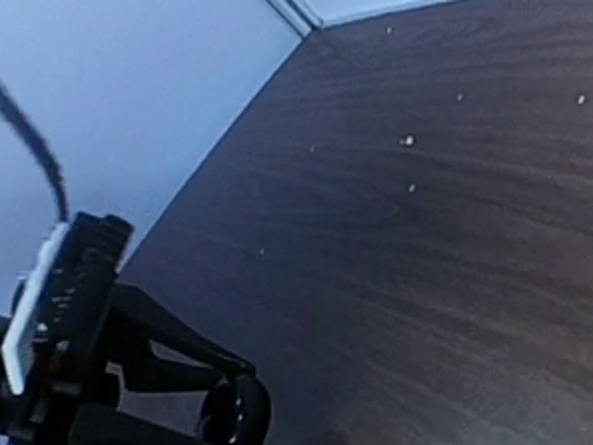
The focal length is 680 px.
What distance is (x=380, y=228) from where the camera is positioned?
0.432m

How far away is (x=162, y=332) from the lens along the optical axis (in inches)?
12.77

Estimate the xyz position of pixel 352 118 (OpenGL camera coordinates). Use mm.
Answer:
(46, 88, -571)

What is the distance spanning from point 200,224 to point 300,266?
21.3 centimetres

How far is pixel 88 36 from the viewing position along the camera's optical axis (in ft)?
2.503

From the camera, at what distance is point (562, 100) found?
37.9 centimetres

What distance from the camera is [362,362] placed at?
0.360 meters

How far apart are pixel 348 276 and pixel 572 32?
223 mm

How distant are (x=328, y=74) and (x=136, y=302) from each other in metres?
0.409

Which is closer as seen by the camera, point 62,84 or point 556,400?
point 556,400

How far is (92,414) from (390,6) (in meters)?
0.588

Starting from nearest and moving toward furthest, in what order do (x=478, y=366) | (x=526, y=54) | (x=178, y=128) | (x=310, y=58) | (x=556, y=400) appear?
(x=556, y=400) → (x=478, y=366) → (x=526, y=54) → (x=310, y=58) → (x=178, y=128)

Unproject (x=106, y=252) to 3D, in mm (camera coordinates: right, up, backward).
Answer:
(-74, -11, -257)

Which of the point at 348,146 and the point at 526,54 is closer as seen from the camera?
the point at 526,54

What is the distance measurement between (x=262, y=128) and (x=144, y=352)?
407 millimetres

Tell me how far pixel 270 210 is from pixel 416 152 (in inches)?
5.95

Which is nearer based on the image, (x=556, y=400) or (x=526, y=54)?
(x=556, y=400)

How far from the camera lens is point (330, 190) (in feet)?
1.678

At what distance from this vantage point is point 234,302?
1.663ft

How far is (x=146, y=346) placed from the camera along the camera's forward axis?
335 millimetres

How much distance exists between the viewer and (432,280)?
363mm

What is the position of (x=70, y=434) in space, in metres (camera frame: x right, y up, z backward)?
(-0.098, -0.086, -0.267)

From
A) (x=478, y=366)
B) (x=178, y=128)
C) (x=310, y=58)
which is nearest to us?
(x=478, y=366)
